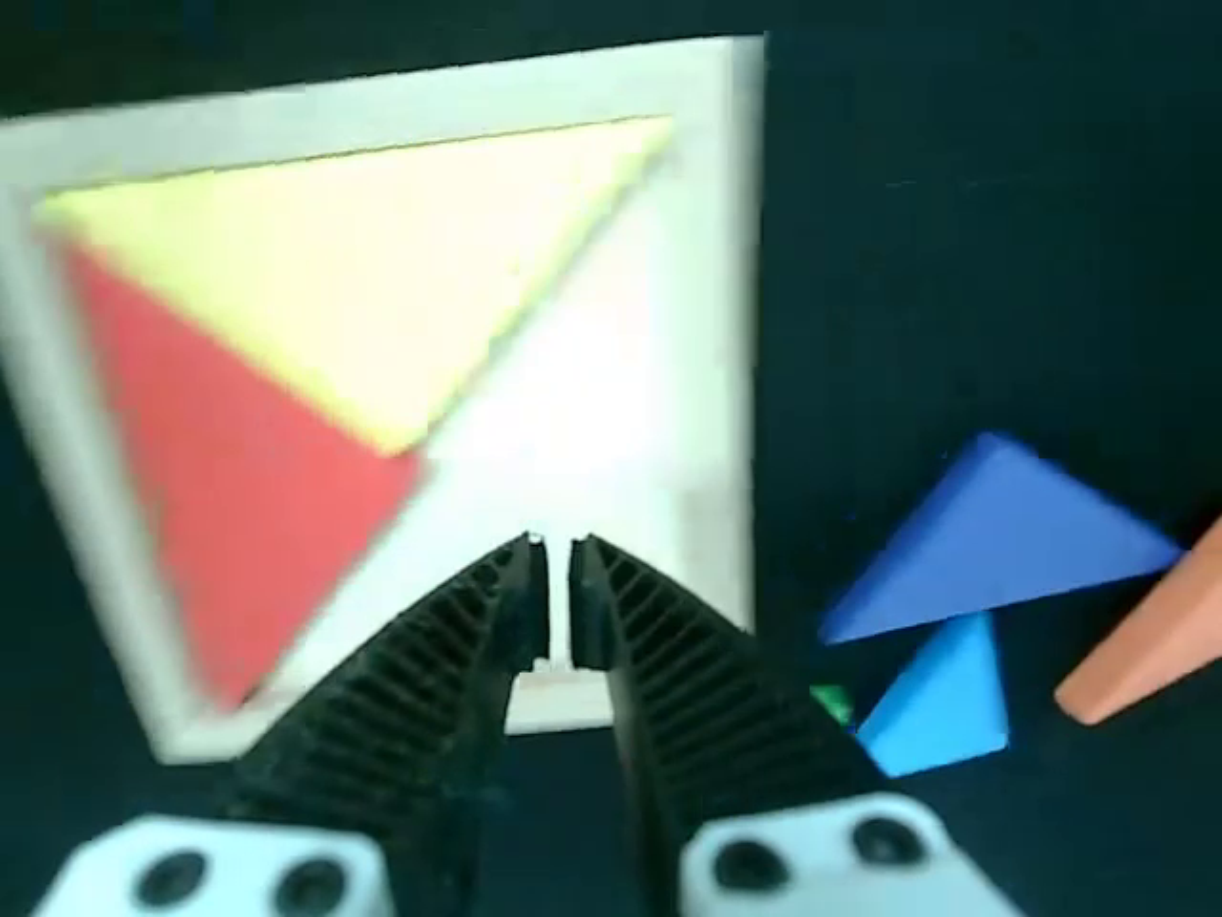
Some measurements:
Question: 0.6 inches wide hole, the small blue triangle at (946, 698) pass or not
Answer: nope

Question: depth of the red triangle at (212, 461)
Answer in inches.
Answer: 6.2

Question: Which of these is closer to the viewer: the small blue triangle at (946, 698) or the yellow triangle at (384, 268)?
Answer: yellow triangle

